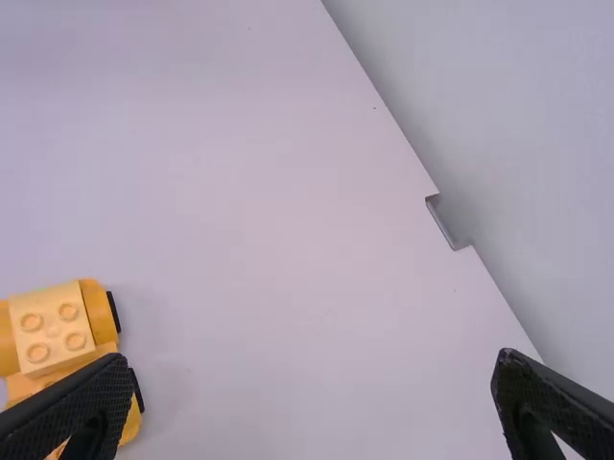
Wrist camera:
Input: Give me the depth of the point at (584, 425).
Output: 6.4 cm
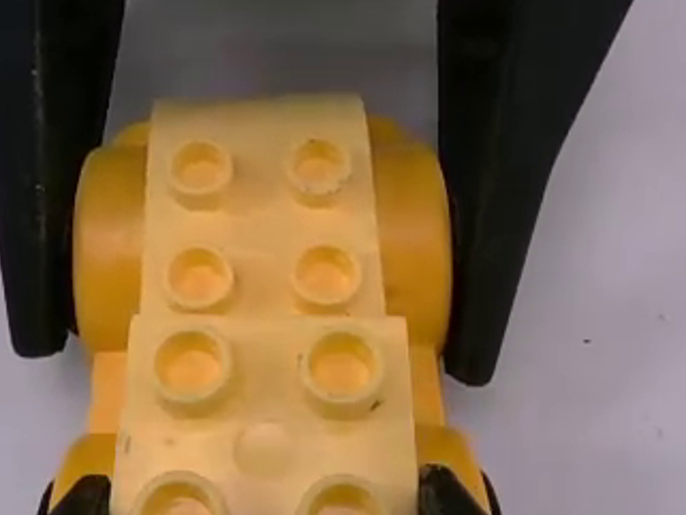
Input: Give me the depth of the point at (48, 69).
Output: 10.7 cm
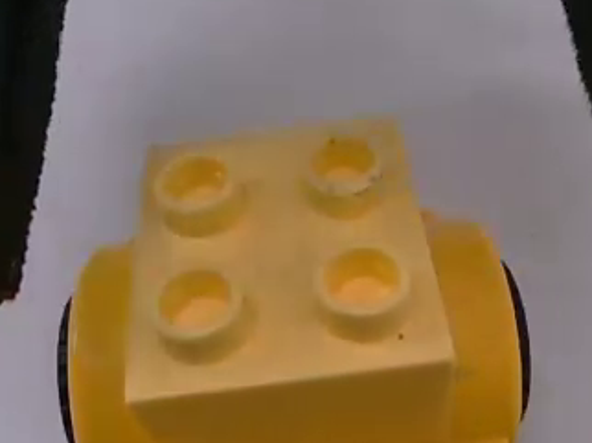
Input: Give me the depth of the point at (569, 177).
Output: 14.7 cm
